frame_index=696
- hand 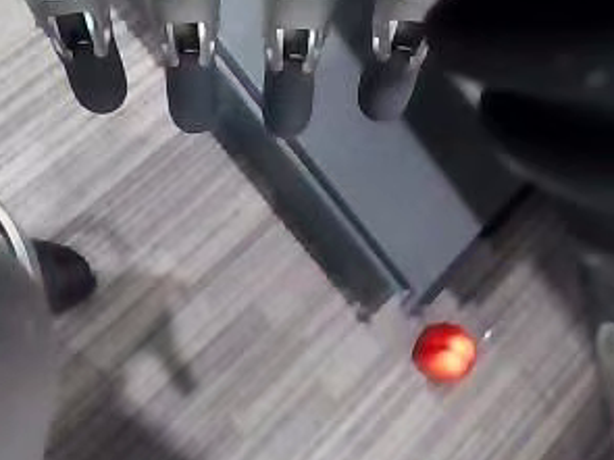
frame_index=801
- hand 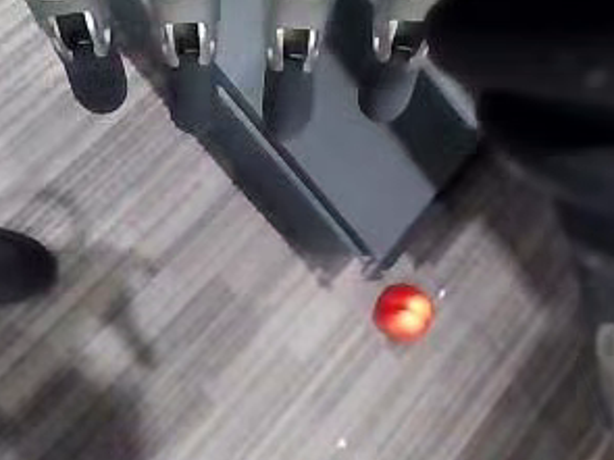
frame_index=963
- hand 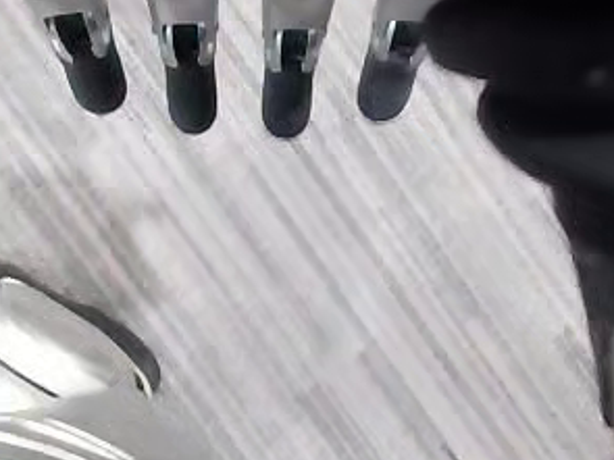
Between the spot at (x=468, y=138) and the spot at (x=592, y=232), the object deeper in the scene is the spot at (x=468, y=138).
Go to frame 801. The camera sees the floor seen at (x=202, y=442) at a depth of 59.5 centimeters.
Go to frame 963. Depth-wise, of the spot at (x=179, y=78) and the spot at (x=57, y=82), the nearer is the spot at (x=179, y=78).
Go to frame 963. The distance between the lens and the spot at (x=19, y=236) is 52.9 centimeters.
